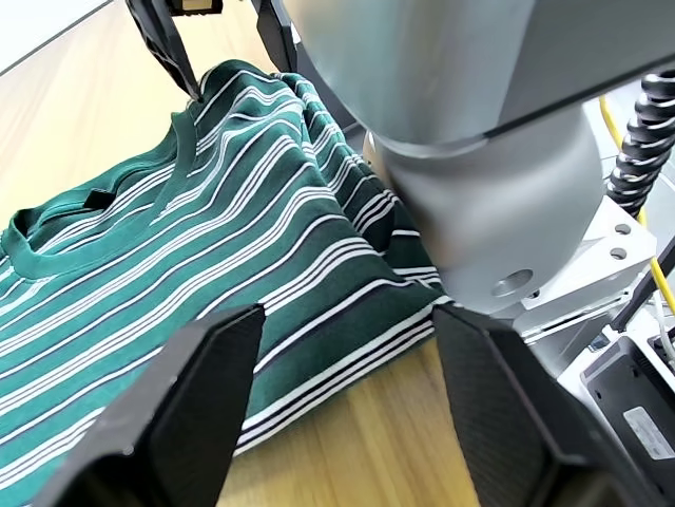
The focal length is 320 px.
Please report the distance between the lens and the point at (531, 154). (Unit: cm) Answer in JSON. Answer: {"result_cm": 12.1}
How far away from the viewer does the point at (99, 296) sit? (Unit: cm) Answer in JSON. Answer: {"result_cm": 17.8}
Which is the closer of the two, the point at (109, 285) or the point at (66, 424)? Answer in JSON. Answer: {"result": "point at (66, 424)"}
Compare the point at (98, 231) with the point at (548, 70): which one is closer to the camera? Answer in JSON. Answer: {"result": "point at (548, 70)"}
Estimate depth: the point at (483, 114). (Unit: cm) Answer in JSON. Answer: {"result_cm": 7.0}
